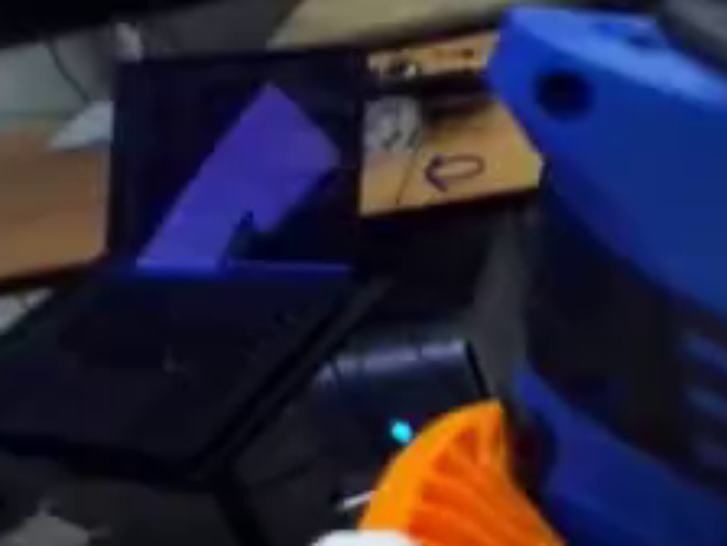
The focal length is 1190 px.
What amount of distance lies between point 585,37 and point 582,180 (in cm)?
1.8

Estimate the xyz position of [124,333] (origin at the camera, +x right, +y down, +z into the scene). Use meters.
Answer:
(-0.197, 0.053, 1.090)

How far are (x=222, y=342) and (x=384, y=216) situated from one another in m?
0.47

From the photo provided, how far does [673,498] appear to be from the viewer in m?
0.16

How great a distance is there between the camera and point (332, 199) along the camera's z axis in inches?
42.73

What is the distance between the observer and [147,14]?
6.743 feet

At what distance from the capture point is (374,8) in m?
2.39

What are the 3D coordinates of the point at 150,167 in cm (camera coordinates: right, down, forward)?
(-19.4, -9.8, 121.6)

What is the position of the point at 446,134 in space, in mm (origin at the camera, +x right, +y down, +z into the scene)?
(112, -185, 1626)

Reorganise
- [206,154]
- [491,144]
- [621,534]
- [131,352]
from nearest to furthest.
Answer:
[621,534] → [131,352] → [206,154] → [491,144]

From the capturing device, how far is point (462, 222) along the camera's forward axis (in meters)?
1.45

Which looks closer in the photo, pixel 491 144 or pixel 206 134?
pixel 206 134

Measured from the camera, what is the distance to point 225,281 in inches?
44.02

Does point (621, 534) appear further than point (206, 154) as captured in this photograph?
No

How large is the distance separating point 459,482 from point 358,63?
3.094 feet

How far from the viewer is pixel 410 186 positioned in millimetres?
1505

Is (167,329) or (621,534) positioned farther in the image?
(167,329)

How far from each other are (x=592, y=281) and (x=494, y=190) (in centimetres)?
128.8

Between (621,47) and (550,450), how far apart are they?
0.192 ft

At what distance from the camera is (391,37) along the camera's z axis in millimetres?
2266

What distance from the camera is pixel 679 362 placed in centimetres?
15.8

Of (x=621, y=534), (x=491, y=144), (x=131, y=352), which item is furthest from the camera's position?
(x=491, y=144)

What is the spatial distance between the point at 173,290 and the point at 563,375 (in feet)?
3.21
